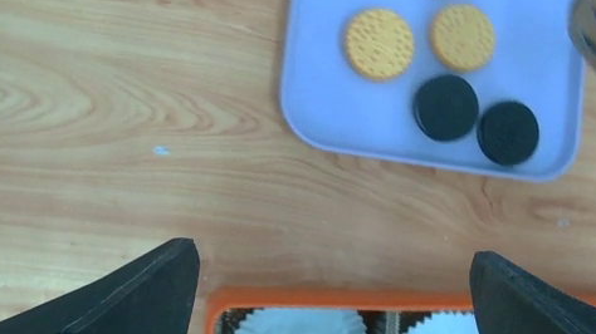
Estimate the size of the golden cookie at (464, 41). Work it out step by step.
Real size ≈ 4.8 cm
Edge pixels: (447, 6), (478, 68)
Size in the image = √((478 − 447)² + (68 − 6)²) = 69 px
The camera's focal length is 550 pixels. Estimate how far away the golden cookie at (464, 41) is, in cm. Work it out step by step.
Distance = focal length × real size ÷ size in the image = 550 × 4.8 ÷ 69 = 38.3 cm
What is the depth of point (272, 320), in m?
0.336
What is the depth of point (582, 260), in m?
0.406
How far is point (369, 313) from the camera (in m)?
0.336
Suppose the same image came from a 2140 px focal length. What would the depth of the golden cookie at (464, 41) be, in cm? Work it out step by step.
Distance = focal length × real size ÷ size in the image = 2140 × 4.8 ÷ 69 = 148.9 cm
